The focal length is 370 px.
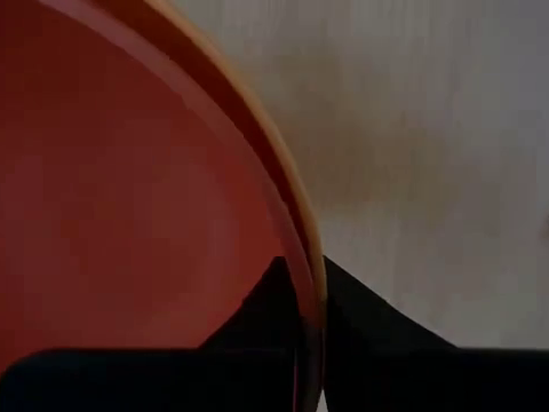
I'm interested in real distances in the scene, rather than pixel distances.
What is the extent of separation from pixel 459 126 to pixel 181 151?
3.70 inches

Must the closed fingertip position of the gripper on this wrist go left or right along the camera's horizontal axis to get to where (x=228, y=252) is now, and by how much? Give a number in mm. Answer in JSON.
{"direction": "left", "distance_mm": 22}

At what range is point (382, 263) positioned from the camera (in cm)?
14.4

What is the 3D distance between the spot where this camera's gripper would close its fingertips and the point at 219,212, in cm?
3.1

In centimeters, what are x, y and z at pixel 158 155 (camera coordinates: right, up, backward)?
(-3.5, 1.5, -11.0)

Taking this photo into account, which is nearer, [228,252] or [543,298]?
[228,252]

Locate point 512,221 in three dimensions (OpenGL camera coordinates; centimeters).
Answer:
(8.7, -0.6, -13.7)

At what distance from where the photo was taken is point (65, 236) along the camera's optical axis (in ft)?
0.413

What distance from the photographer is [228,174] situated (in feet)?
0.348

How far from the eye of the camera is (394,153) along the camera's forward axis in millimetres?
132

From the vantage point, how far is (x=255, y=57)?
0.415ft

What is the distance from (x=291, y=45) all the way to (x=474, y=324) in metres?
0.128

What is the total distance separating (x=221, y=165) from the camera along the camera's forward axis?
0.346ft

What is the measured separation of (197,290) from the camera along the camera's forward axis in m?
0.127

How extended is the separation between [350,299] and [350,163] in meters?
0.068

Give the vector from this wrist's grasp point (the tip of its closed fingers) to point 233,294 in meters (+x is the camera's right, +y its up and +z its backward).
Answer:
(-0.021, -0.009, -0.013)

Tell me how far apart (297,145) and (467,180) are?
62 millimetres

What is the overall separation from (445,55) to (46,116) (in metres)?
0.127

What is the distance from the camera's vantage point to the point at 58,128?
11.0 centimetres

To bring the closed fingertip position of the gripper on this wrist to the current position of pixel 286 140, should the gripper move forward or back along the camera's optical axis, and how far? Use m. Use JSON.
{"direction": "forward", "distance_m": 0.023}

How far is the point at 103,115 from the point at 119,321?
0.242 feet

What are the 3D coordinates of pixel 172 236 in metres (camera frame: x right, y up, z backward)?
(-0.034, -0.010, -0.122)

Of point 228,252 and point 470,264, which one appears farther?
point 470,264

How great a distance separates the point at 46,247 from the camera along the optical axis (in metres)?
0.127
